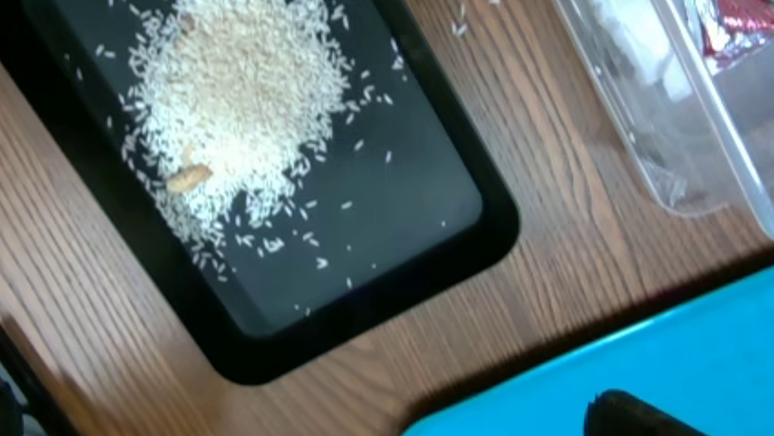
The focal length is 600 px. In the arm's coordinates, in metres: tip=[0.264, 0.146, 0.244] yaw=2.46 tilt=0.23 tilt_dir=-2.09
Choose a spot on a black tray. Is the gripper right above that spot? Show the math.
Black tray: pixel (426, 228)
Going straight down, the gripper lands at: (322, 165)
Gap right in the picture ≈ 0.061 m
Gap up in the picture ≈ -0.037 m
Picture right, in the arm's axes = (cos(yaw), sin(yaw)) = (cos(2.46), sin(2.46)) = (-0.777, 0.630)
Picture up, in the arm's axes = (-sin(yaw), cos(yaw)) = (-0.630, -0.777)
Move = gap right · picture right + gap up · picture up = 0.061 · (-0.777, 0.630) + (-0.037) · (-0.630, -0.777) = (-0.024, 0.067) m
Goal = tip + move = (0.264, 0.146) + (-0.024, 0.067) = (0.240, 0.213) m
Distance to move = √((-0.024)² + 0.067²) = 0.071 m
Lined up (within 0.02 m)? 0.071 ≥ 0.02, so no
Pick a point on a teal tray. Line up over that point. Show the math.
Teal tray: pixel (760, 363)
Going straight down, the gripper lands at: (322, 165)
Gap right in the picture ≈ 0.266 m
Gap up in the picture ≈ -0.117 m
Picture right, in the arm's axes = (cos(yaw), sin(yaw)) = (cos(2.46), sin(2.46)) = (-0.777, 0.630)
Picture up, in the arm's axes = (-sin(yaw), cos(yaw)) = (-0.630, -0.777)
Move = gap right · picture right + gap up · picture up = 0.266 · (-0.777, 0.630) + (-0.117) · (-0.630, -0.777) = (-0.133, 0.258) m
Goal = tip + move = (0.264, 0.146) + (-0.133, 0.258) = (0.131, 0.404) m
Distance to move = √((-0.133)² + 0.258²) = 0.290 m
Lined up before moving (within 0.02 m)? 0.290 ≥ 0.02, so no
